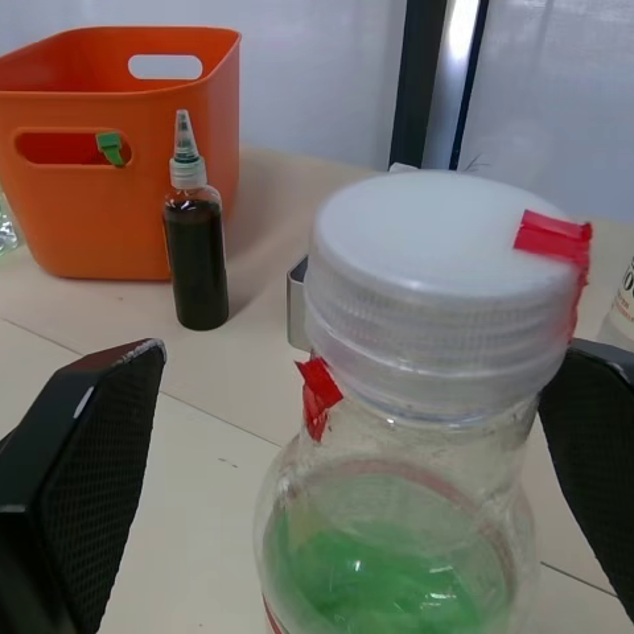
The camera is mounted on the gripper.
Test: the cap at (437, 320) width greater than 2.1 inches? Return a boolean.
False
